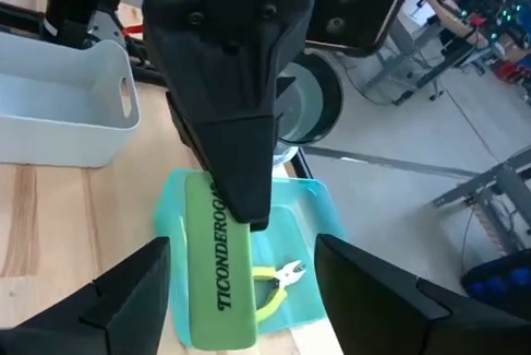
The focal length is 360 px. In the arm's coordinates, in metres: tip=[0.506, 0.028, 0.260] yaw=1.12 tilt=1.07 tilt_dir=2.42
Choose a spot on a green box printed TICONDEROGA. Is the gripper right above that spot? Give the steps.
Green box printed TICONDEROGA: pixel (220, 272)
Going straight down, the gripper lands at: (239, 264)
Offset right in the picture ≈ -0.005 m
Offset up in the picture ≈ -0.001 m
Picture right, in the arm's axes = (cos(yaw), sin(yaw)) = (cos(1.12), sin(1.12)) = (0.436, 0.900)
Picture up, in the arm's axes = (-sin(yaw), cos(yaw)) = (-0.900, 0.436)
Move = offset right × picture right + offset up × picture up = -0.005 × (0.436, 0.900) + (-0.001) × (-0.900, 0.436) = (-0.001, -0.005) m
New position = tip + move = (0.506, 0.028) + (-0.001, -0.005) = (0.505, 0.023) m
Length of the move = √((-0.001)² + (-0.005)²) = 0.005 m
Lined up (within 0.02 m)? 0.005 < 0.02, so yes
